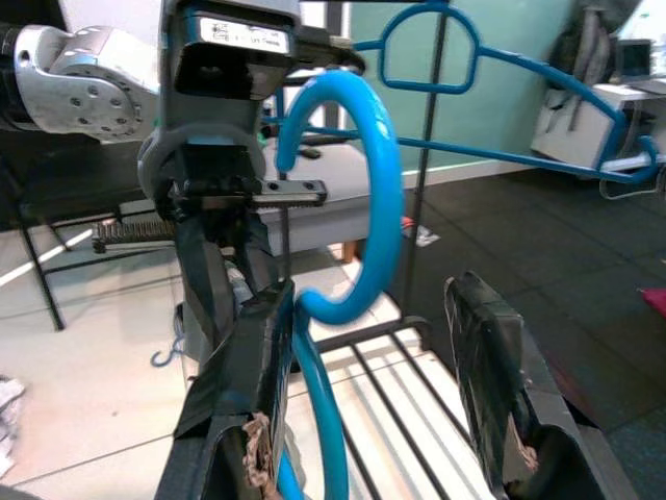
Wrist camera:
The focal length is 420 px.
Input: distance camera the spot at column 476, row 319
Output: The depth is 3 in.
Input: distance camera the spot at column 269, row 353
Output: The depth is 3 in.
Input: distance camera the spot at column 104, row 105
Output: The depth is 10 in.
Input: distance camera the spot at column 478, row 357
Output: The depth is 3 in.
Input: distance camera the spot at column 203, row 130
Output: The depth is 7 in.
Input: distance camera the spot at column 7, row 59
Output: The depth is 9 in.
